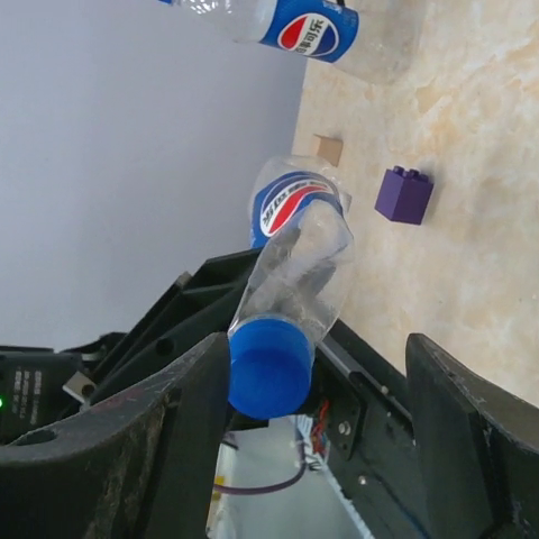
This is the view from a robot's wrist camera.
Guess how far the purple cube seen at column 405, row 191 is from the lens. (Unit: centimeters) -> Depth: 40.9 centimeters.
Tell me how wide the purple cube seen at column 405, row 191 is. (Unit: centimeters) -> Around 4.2 centimeters, I'd say.
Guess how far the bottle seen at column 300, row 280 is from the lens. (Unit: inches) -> I'd estimate 7.8 inches.
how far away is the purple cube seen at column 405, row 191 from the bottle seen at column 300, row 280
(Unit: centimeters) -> 23.6 centimeters or so.
